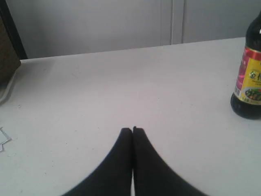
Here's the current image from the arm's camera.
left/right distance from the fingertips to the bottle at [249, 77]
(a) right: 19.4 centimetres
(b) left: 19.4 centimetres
(a) right: 19.4 centimetres
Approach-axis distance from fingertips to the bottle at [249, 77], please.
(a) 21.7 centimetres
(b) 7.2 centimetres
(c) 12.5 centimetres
(a) 21.7 centimetres
